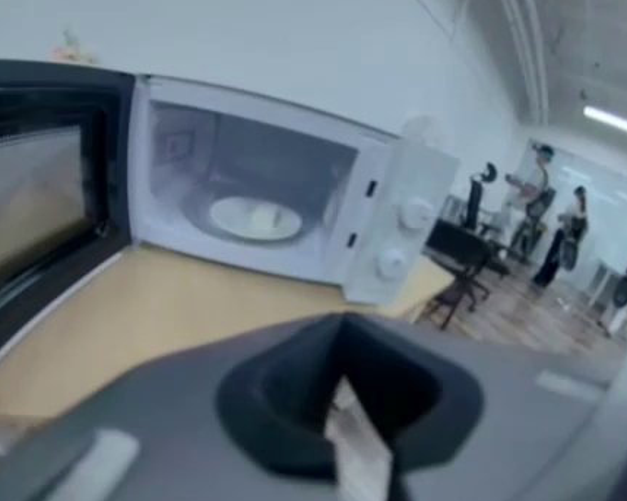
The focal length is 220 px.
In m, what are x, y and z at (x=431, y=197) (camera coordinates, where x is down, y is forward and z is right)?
(-0.062, 0.243, 0.147)

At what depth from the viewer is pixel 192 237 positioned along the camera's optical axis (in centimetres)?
30.6

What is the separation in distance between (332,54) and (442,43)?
3.657 ft

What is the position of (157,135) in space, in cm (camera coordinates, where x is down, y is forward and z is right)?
(-14.9, 25.2, -22.5)

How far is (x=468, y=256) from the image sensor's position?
35.04 inches

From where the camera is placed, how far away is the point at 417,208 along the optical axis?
0.237 metres

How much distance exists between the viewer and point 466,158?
2056 millimetres

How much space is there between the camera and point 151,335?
214 millimetres

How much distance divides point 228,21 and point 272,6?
0.218 m

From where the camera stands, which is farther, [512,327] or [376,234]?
[512,327]

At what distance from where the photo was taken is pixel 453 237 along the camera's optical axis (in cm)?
86.8

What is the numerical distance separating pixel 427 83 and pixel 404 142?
1.717 meters

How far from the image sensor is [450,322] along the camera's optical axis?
1.407 meters

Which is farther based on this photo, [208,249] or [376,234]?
[208,249]

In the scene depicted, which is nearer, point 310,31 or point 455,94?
point 310,31

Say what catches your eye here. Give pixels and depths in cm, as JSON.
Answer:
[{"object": "pale round plate", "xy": [257, 218], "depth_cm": 34.7}]

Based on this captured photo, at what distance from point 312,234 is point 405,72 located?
1.522 meters

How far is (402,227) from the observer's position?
0.260 meters
